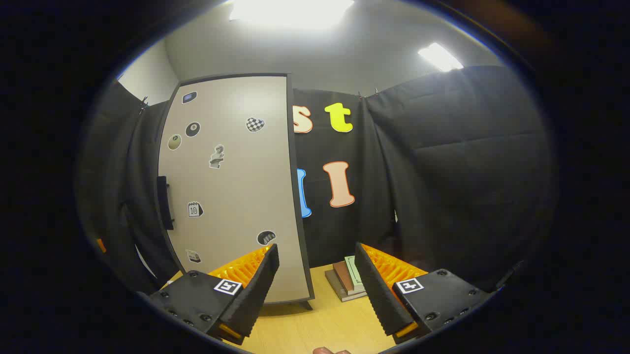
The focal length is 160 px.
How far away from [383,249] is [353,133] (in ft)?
3.28

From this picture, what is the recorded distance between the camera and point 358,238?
1.10 m

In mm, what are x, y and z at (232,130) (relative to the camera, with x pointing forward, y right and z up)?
(325, -201, 138)

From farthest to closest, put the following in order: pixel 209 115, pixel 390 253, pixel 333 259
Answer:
pixel 333 259, pixel 390 253, pixel 209 115

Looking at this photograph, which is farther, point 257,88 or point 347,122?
point 347,122

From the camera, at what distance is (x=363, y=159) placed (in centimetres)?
107.7

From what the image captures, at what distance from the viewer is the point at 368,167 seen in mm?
1039

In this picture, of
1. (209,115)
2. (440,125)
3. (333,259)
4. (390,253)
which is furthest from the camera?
(333,259)

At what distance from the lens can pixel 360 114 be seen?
1098 millimetres

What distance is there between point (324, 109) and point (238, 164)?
1071 millimetres

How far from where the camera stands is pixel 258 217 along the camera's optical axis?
1.095 ft

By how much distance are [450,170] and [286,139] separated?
28.88 inches

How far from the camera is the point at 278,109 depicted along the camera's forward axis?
0.36m

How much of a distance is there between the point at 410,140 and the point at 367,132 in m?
0.35

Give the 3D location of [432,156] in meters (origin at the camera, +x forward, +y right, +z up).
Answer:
(0.632, 0.592, 0.140)

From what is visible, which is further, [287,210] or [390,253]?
[390,253]

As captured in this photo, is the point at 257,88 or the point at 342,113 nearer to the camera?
the point at 257,88

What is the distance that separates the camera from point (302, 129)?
3.621ft

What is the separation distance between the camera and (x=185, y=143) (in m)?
0.28

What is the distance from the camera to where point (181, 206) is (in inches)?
10.62

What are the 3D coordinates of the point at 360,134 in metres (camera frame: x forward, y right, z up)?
(1.111, 0.338, 0.399)

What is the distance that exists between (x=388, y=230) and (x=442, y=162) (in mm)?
568

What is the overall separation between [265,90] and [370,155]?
847 millimetres
